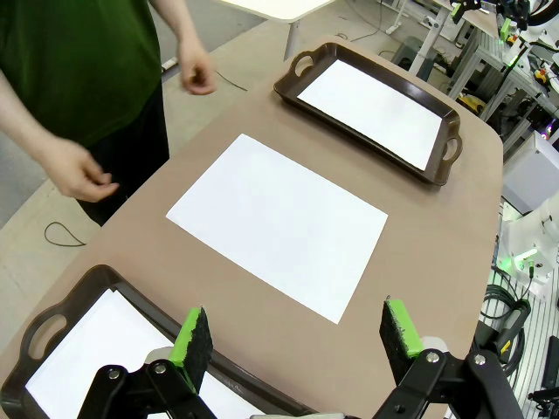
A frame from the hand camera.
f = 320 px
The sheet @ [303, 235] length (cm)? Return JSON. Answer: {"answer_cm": 29.3}
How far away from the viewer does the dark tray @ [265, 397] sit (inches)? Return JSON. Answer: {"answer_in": 13.6}
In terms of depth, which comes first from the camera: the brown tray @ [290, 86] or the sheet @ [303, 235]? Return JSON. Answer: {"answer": "sheet"}
